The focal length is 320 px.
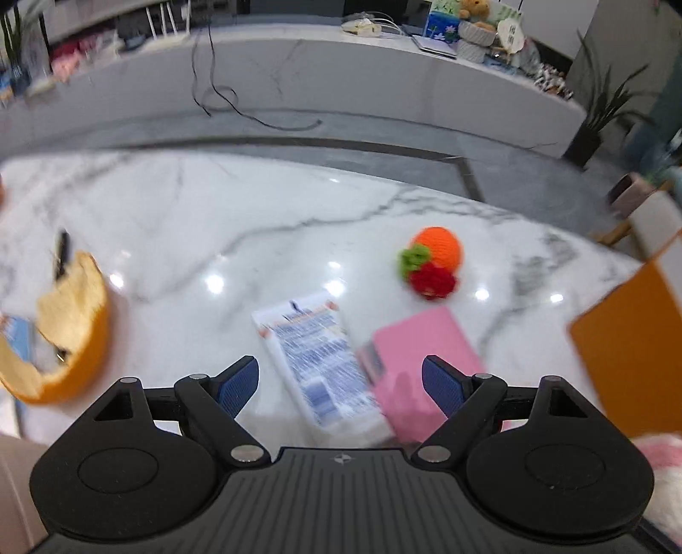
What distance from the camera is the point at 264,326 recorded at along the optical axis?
202 millimetres

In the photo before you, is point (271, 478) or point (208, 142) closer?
point (271, 478)

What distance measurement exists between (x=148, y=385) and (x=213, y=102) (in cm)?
116.3

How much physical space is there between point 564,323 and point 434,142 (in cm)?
99.3

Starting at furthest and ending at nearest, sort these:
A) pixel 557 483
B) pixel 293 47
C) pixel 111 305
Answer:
pixel 293 47 → pixel 111 305 → pixel 557 483

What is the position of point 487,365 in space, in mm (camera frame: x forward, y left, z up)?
(208, -105, -58)

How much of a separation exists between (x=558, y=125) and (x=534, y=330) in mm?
1347

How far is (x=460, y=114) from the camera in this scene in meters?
1.05

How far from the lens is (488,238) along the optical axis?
0.27 metres

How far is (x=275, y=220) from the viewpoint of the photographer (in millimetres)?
254

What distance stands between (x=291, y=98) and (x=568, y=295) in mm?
1099

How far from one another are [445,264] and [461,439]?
0.534 ft

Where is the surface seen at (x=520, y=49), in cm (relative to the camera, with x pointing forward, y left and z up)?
(87.5, -73.1, 97.2)

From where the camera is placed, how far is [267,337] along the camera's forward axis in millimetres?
196

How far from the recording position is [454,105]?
3.347 ft

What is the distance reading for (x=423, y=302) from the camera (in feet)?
0.75

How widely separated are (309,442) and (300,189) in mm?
209

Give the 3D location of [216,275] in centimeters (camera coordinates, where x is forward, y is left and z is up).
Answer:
(22.1, 9.2, 0.8)

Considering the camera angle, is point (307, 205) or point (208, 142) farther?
point (208, 142)

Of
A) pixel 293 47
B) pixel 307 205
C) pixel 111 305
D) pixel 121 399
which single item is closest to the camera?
pixel 121 399

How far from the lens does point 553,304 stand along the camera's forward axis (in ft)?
0.80

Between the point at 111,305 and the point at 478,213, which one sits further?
the point at 478,213

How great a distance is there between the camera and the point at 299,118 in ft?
3.38
